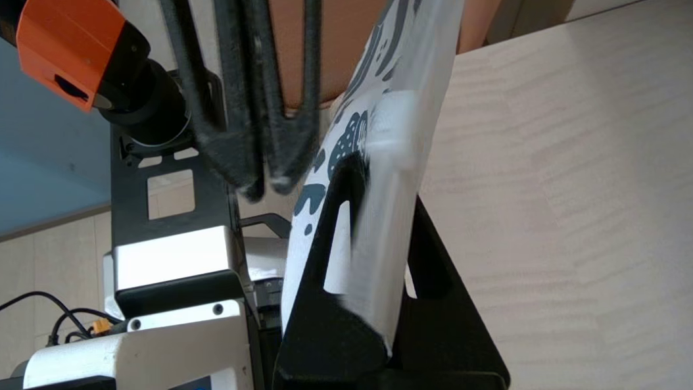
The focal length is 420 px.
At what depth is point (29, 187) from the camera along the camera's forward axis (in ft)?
3.500

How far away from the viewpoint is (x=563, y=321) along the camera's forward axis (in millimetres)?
271

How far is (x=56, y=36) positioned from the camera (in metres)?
0.326

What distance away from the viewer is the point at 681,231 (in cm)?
27.2

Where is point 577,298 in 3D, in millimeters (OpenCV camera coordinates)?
(146, 65, 274)

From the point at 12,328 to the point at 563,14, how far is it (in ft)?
5.316

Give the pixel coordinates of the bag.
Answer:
(414, 41)

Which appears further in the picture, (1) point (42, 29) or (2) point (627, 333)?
(1) point (42, 29)

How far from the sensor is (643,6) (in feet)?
1.013

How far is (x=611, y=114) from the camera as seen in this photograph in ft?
0.985

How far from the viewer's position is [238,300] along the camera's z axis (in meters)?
0.497

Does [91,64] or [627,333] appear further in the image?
[91,64]

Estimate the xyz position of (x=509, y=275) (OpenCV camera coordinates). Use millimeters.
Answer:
(108, 53, 285)

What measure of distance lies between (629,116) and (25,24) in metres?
0.447

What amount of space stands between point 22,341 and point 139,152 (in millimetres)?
1125

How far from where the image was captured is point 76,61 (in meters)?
0.348

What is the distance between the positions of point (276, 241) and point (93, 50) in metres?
0.601

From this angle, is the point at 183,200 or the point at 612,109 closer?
the point at 612,109
